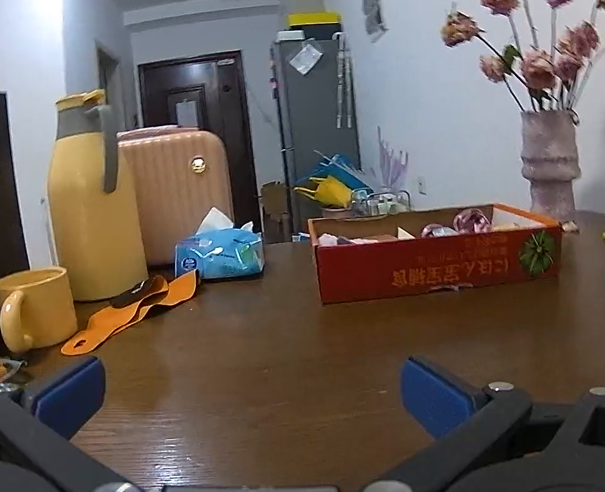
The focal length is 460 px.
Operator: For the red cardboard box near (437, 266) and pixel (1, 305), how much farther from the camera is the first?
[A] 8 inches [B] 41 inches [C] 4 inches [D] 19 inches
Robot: C
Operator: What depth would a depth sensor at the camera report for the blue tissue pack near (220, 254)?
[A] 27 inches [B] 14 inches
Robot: A
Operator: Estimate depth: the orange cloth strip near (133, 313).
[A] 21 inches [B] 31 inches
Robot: A
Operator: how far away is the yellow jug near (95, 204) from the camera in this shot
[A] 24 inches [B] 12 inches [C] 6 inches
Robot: A
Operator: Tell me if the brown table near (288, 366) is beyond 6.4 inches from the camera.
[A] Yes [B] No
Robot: A
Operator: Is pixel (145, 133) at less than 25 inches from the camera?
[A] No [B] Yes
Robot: A
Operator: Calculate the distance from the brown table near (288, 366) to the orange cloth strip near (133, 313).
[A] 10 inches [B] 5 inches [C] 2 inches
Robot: A
